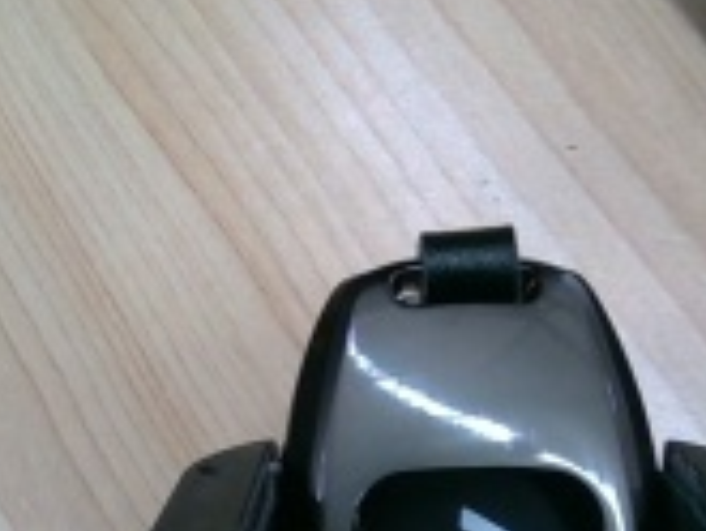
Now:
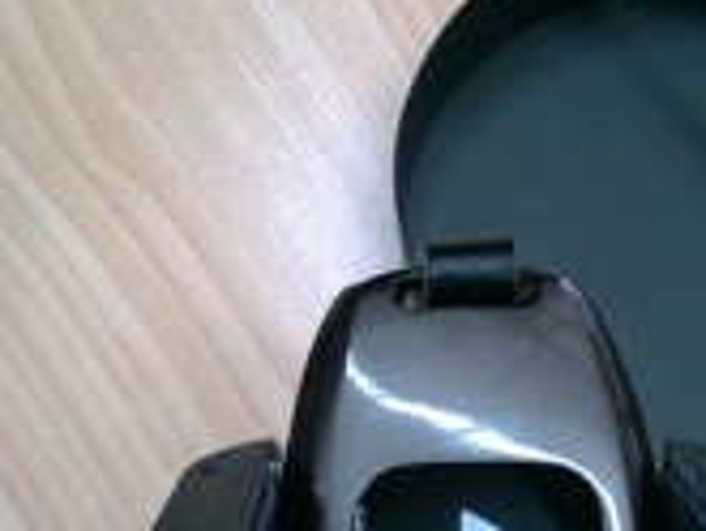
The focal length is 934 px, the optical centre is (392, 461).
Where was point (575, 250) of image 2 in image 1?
out of view
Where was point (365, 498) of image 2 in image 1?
moved
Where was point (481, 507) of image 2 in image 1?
moved
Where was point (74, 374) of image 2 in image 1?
out of view
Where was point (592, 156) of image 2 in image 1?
out of view
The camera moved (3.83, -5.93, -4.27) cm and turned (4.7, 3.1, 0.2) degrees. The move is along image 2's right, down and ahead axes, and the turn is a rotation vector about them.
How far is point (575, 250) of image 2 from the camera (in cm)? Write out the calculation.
Match in image 1: out of view, so can't triangulate
Estimated depth: about 24.5 cm
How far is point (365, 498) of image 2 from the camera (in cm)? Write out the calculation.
Match in image 1: it moved, so can't triangulate
Estimated depth: about 8.4 cm
